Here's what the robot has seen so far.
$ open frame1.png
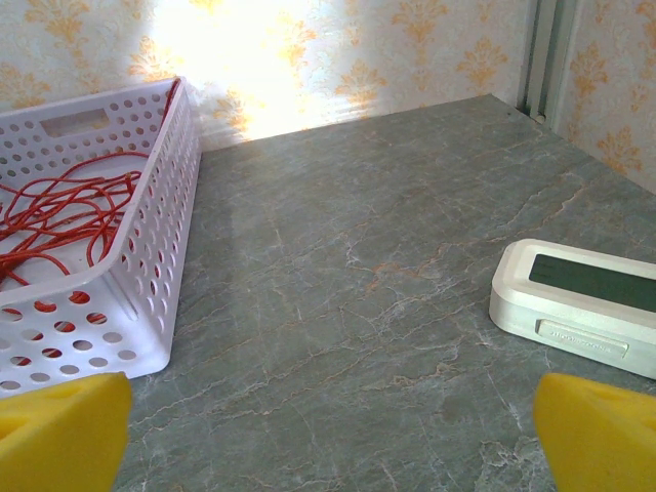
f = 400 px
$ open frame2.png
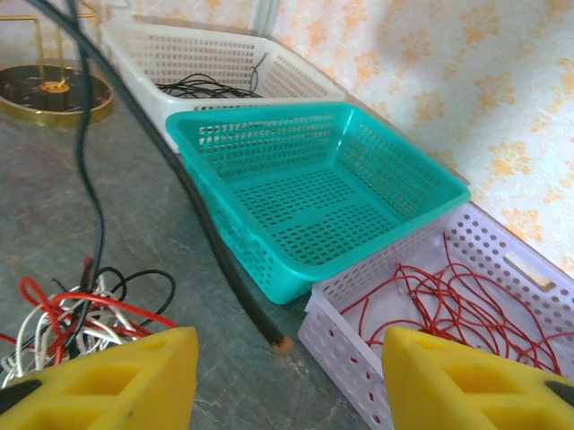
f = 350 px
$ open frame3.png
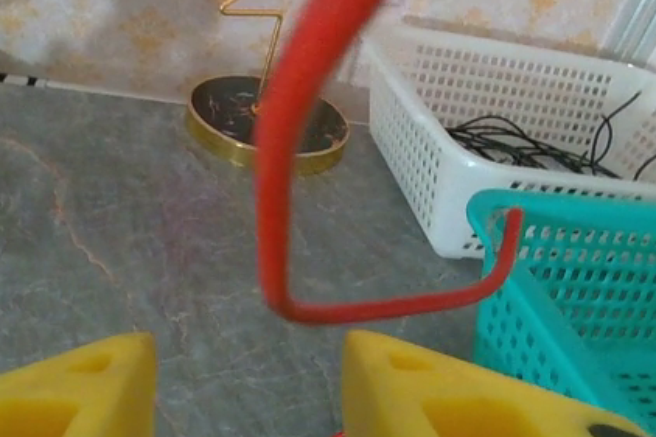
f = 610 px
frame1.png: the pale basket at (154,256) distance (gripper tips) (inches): 7
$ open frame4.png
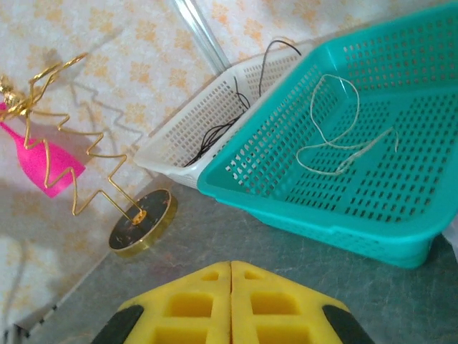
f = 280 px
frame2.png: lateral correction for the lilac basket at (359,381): right
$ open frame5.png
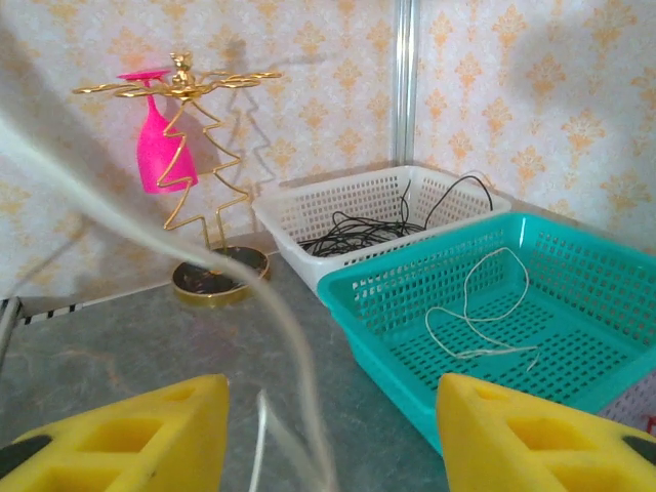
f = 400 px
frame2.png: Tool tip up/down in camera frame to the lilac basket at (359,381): down
